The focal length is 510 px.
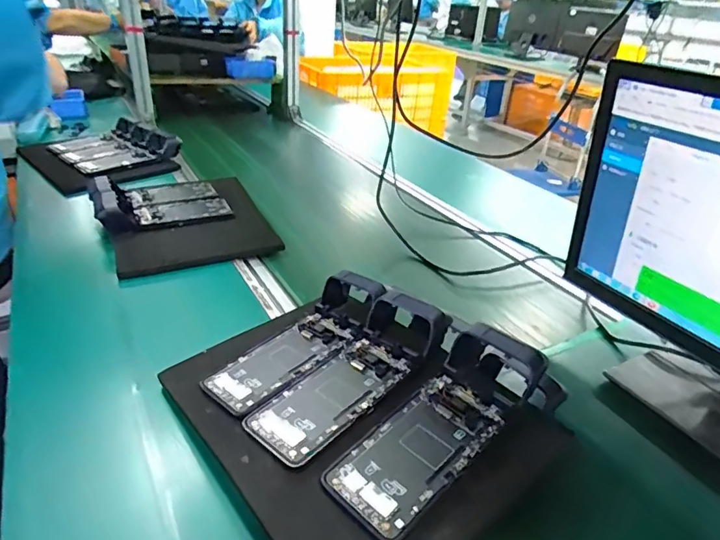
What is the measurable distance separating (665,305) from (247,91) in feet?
4.515

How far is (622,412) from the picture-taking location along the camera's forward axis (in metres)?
0.590

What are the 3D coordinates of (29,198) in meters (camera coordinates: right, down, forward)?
(-0.634, -0.138, 0.974)

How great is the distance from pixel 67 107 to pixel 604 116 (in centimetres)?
131.6

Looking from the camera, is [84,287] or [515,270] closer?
[515,270]

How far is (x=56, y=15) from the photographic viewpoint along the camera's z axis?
129.8 centimetres

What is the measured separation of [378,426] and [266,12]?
244.7cm

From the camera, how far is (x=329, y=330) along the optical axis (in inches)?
22.14

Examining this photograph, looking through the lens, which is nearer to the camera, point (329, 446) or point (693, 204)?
point (329, 446)

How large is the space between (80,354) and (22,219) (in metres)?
0.290

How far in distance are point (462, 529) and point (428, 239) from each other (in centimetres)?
57.8

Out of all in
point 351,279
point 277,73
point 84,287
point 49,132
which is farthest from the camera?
point 277,73

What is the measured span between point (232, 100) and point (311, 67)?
663mm

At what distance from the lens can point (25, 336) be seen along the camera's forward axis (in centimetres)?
105.0

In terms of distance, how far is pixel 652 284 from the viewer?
55.7cm

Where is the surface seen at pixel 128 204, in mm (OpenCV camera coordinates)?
(-400, -113, 878)

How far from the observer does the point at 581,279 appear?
65.8 cm

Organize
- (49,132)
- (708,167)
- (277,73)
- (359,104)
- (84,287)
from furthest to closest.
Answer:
1. (359,104)
2. (277,73)
3. (49,132)
4. (84,287)
5. (708,167)

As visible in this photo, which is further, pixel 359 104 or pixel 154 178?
pixel 359 104

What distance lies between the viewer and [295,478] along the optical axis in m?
0.411

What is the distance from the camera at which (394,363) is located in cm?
50.7

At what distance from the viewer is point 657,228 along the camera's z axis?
0.532 meters

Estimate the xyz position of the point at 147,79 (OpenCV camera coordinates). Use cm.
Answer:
(-57.6, -51.7, 137.4)
